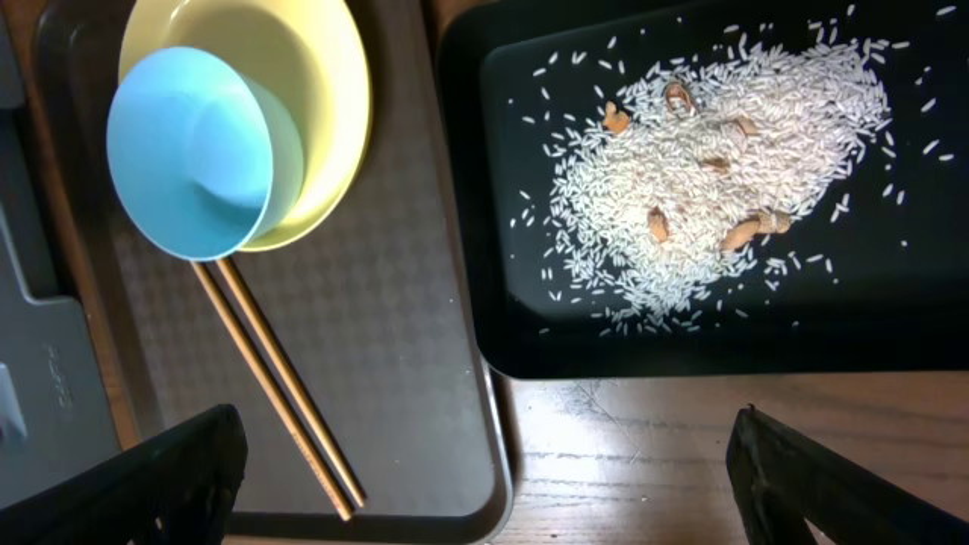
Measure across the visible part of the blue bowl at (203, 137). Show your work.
Real size ≈ 12.1 cm
Edge pixels: (114, 98), (282, 218)
Apparent size = √((282 - 114)² + (218 - 98)²) = 206 px
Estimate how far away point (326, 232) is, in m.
0.32
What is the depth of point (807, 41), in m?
0.23
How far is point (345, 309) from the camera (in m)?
0.33
